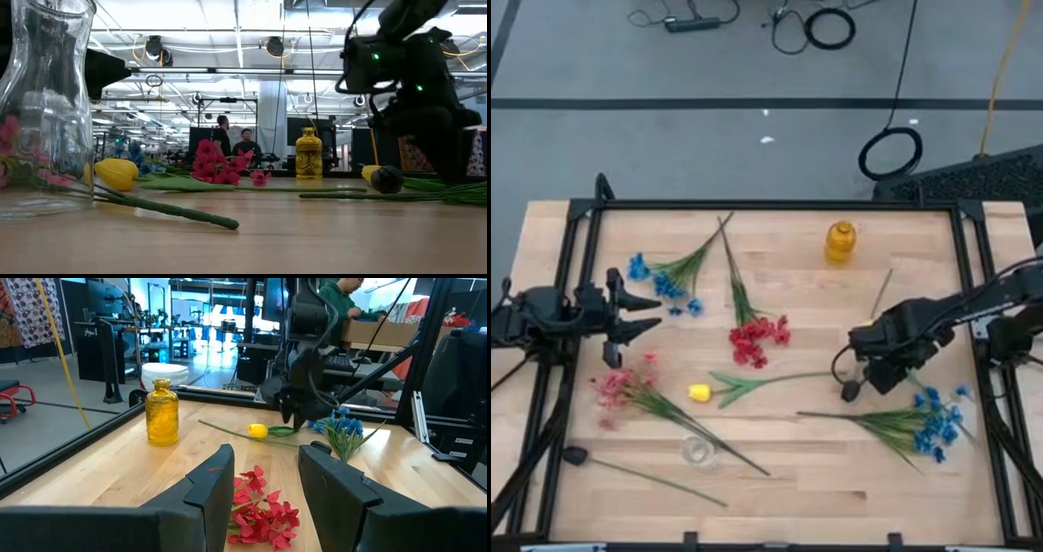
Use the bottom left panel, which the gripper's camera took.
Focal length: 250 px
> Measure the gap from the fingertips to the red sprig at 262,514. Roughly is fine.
20cm
